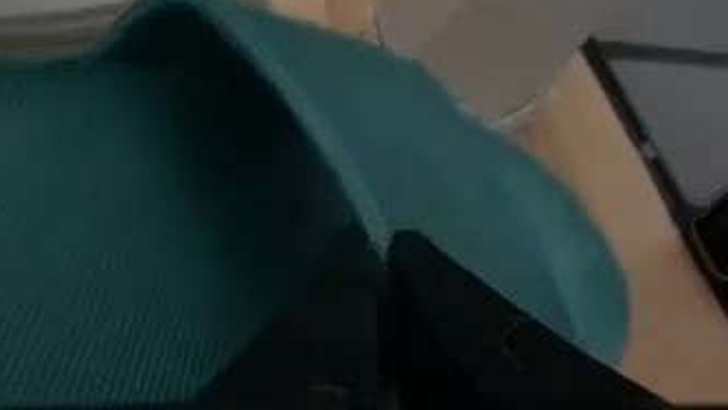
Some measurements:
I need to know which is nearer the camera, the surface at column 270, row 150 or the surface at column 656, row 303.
The surface at column 270, row 150
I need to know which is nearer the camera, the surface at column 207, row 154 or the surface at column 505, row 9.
The surface at column 207, row 154
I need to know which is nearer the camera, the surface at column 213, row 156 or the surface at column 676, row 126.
The surface at column 213, row 156
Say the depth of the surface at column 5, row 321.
Around 11.8 cm
